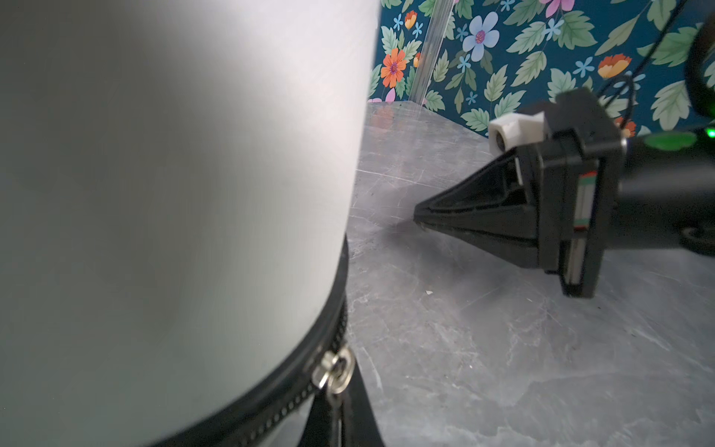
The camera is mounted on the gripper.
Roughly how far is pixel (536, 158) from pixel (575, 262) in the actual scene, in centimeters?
approximately 6.5 centimeters

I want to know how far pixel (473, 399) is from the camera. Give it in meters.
approximately 0.166 meters

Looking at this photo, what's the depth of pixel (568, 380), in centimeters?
approximately 18.5 centimeters

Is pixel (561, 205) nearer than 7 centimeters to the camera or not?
nope

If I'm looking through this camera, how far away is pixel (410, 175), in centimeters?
approximately 39.0 centimeters

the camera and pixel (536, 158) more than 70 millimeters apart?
yep

